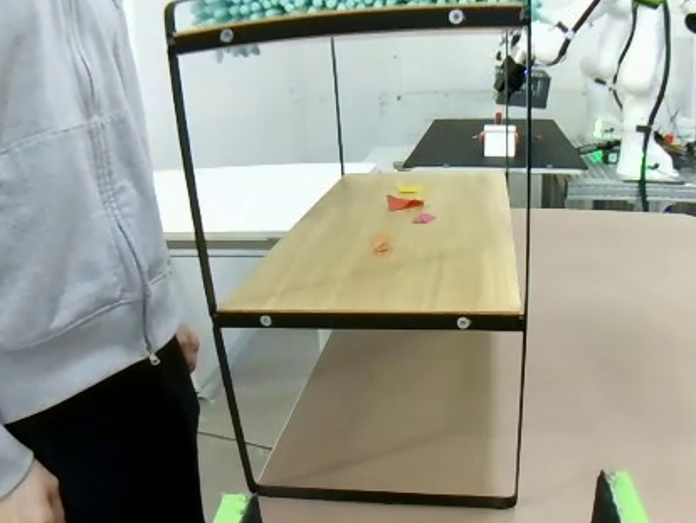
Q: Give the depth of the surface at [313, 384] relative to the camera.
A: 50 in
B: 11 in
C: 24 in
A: C: 24 in
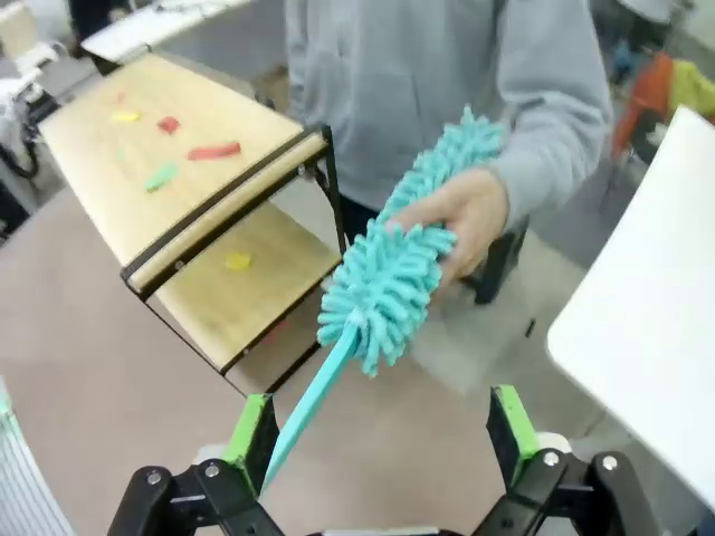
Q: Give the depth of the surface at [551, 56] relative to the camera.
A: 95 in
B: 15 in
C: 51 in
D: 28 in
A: B: 15 in
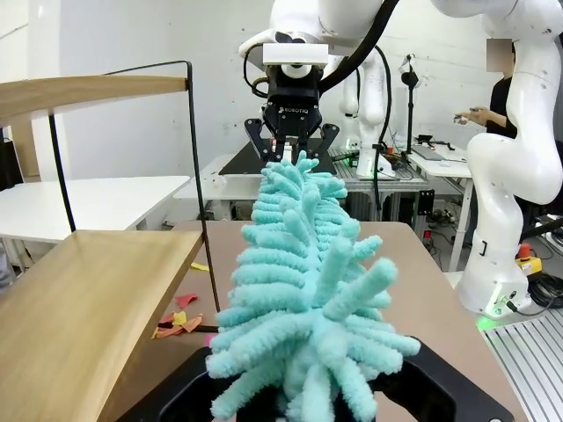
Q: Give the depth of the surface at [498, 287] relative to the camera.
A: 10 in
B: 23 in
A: B: 23 in
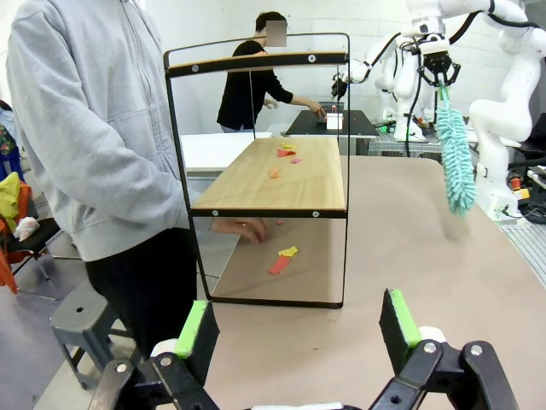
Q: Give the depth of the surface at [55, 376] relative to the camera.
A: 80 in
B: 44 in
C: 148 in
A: B: 44 in
